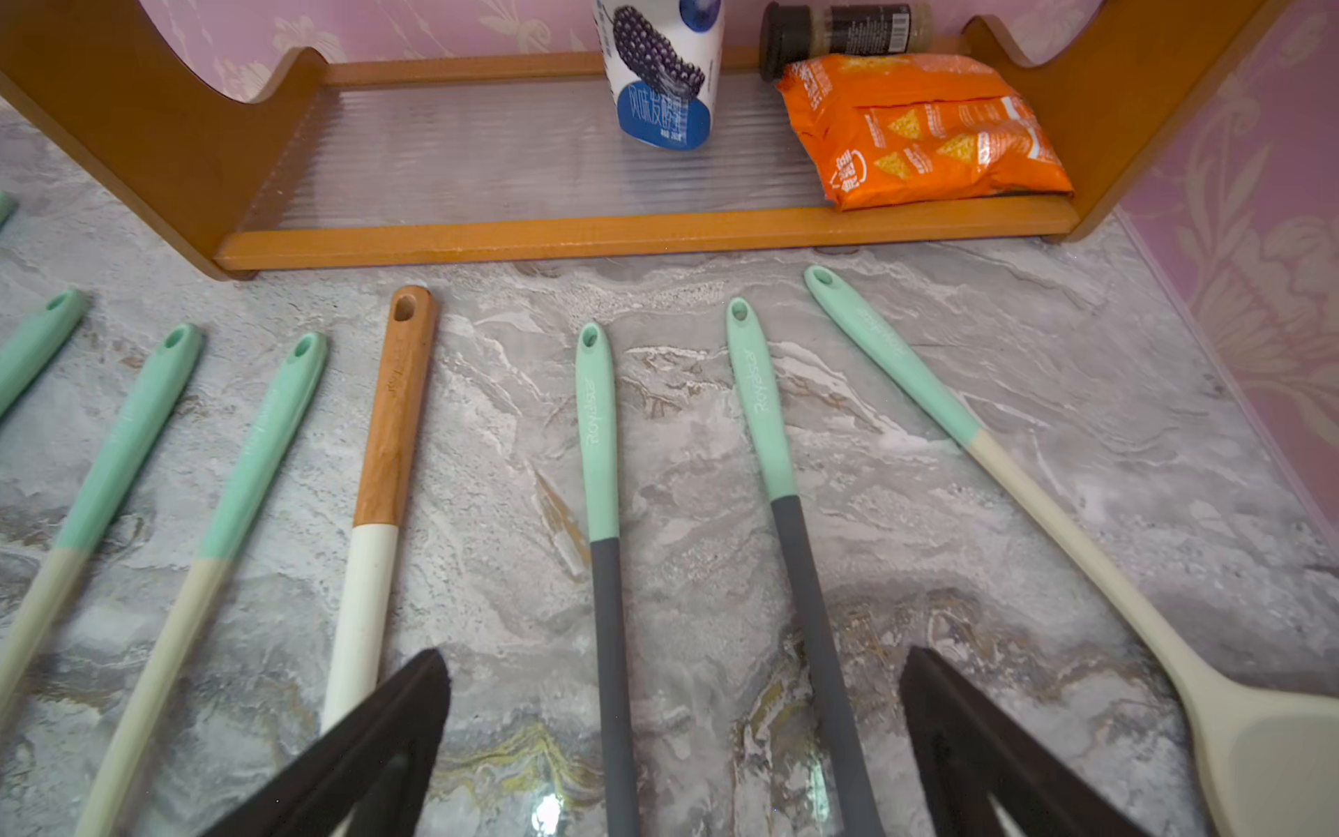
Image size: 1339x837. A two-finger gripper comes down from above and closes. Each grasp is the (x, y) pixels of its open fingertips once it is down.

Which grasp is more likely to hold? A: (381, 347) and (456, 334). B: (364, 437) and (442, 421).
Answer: B

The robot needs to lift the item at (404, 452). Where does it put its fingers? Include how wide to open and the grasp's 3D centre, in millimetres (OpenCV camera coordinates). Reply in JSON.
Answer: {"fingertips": [[355, 468], [441, 457]], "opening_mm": 39, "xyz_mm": [-125, 22, 215]}

